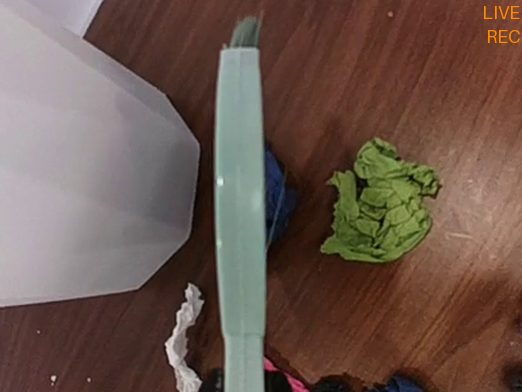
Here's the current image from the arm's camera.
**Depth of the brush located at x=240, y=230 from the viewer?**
84 millimeters.

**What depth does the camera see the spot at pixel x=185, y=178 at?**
276 millimeters.

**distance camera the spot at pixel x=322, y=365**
231 millimeters.

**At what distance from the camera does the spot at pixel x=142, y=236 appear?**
252 millimeters.

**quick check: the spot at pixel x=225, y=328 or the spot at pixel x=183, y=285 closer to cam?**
The spot at pixel x=225, y=328.

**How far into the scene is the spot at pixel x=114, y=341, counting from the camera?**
311 millimeters.

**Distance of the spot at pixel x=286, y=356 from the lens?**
242 millimeters.

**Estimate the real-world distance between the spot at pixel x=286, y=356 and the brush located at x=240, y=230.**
182 millimeters.

